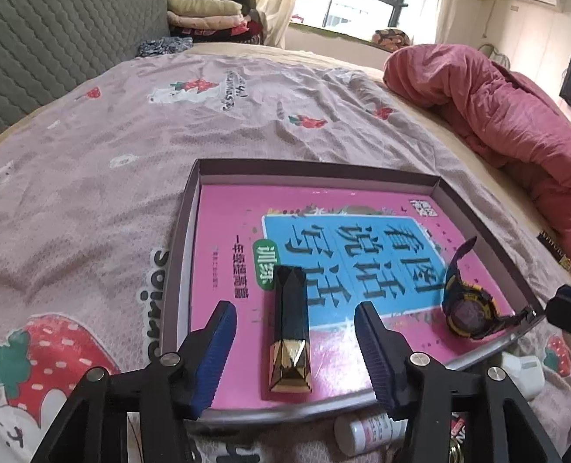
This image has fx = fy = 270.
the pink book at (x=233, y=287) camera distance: 0.179 m
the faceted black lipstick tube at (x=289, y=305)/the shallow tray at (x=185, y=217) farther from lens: The shallow tray
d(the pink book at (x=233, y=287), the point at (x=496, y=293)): 0.247 m
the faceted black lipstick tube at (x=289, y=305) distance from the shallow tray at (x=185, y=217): 0.104 m
